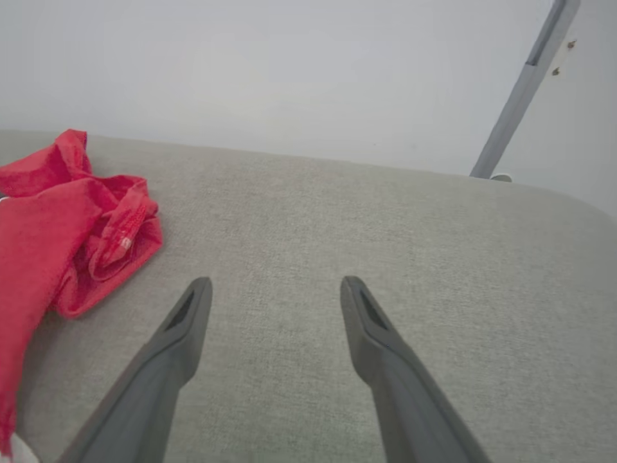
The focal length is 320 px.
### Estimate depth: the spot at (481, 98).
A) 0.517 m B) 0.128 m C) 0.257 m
A) 0.517 m

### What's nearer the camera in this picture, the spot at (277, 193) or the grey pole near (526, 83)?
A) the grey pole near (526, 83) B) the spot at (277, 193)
B) the spot at (277, 193)

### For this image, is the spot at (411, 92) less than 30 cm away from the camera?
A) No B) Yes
A) No

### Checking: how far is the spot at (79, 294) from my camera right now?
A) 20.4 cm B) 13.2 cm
A) 20.4 cm

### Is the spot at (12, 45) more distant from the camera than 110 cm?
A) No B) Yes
A) No

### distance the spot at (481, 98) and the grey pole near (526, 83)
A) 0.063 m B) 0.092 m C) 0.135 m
B) 0.092 m

